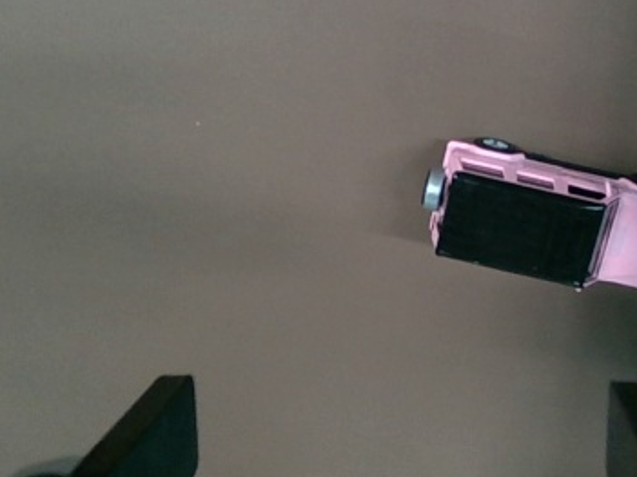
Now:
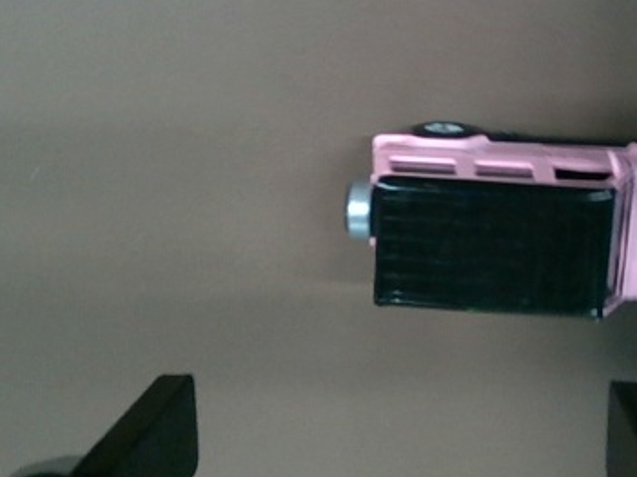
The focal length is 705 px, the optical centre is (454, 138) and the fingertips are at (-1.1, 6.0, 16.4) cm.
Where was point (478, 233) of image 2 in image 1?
[513, 219]
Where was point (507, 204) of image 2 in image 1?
[535, 204]
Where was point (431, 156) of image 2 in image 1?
[487, 163]
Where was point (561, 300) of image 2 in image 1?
[558, 272]
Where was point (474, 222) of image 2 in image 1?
[512, 211]
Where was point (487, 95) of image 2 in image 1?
[528, 125]
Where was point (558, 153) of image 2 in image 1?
[572, 175]
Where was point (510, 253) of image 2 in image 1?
[531, 235]
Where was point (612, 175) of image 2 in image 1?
[605, 196]
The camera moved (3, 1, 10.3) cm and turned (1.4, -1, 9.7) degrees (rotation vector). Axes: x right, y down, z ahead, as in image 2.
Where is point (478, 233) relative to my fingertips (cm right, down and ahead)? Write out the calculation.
Match in image 1: (513, 219)
Lens distortion: small
Corrected for the turn = (513, 219) rotated by (-1.4, 1, -9.7) degrees = (540, 224)
Disparity in x = 540 - 478 = 62 px
Pixels from centre = 540 - 454 = 86 px
Depth = (focal length · move right - pixels from centre · move ahead) / disparity = (705 · 3 - 86 · 10.3) / 62 = (2115 - 885.8) / 62 = 1229.2 / 62 = 19.8 cm
Right of the camera = (x - centre x) · depth / focal length = (478 - 454) · 19.8 / 705 = 0.7 cm
Down from the camera = (y - centre y) · depth / focal length = (233 - 138) · 19.8 / 705 = 2.7 cm
Offset = (right, down, depth) - fingertips = (0.7, 2.7, 19.8) - (-1.1, 6.0, 16.4) = (1.8, -3.3, 3.4) cm
Between the fingers? no
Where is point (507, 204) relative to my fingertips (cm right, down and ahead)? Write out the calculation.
Match in image 1: (535, 204)
Lens distortion: small
Corrected for the turn = (535, 204) rotated by (-1.4, 1, -9.7) degrees = (559, 206)
Disparity in x = 559 - 507 = 52 px
Pixels from centre = 559 - 454 = 105 px
Depth = (focal length · move right - pixels from centre · move ahead) / disparity = (705 · 3 - 105 · 10.3) / 52 = (2115 - 1081.5) / 52 = 1033.5 / 52 = 19.9 cm
Right of the camera = (x - centre x) · depth / focal length = (507 - 454) · 19.9 / 705 = 1.5 cm
Down from the camera = (y - centre y) · depth / focal length = (204 - 138) · 19.9 / 705 = 1.9 cm
Offset = (right, down, depth) - fingertips = (1.5, 1.9, 19.9) - (-1.1, 6.0, 16.4) = (2.6, -4.1, 3.5) cm
Between the fingers? no
